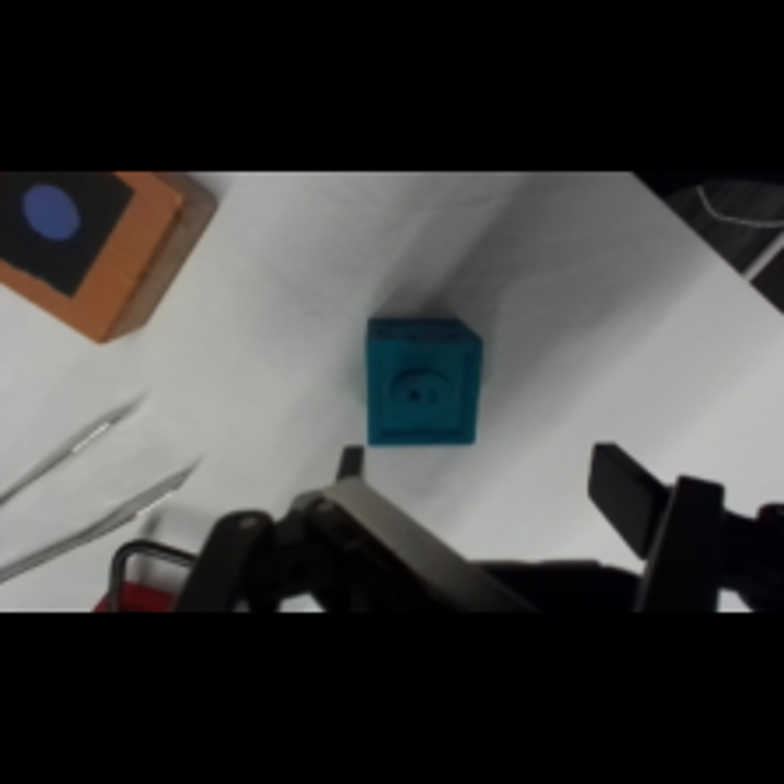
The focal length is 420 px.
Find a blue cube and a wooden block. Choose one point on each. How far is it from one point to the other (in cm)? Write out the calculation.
Blue cube: at (421, 376), depth ≈ 20.6 cm
Wooden block: at (96, 250), depth ≈ 19.2 cm
Difference in the image plane ≈ 15.9 cm
Depth difference = 20.6 − 19.2 = 1.4 cm
Distance = √(difference in the image plane² + depth difference²) = √(15.9² + 1.4²) = 16.0 cm
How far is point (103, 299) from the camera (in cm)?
19.9
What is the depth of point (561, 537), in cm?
30.9
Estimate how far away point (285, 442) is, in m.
0.271
